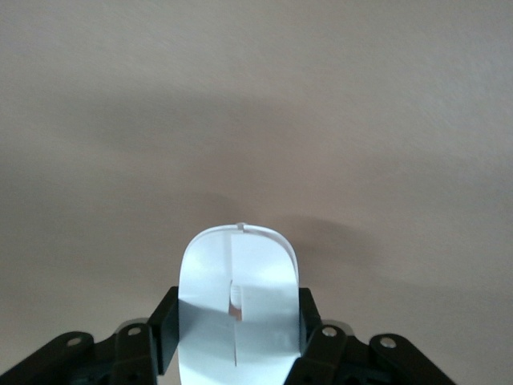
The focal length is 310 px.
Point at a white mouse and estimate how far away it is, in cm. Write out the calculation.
Position in the image: (239, 277)
Opposite edges: (179, 304), (298, 304)
Apparent size = 298 − 179 = 119 px
Real size ≈ 5.2 cm
Distance = focal length × real size / apparent size = 310 × 5.2 / 119 = 13.5 cm
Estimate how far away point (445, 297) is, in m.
0.178
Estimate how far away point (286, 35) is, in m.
0.163
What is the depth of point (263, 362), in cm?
12.9
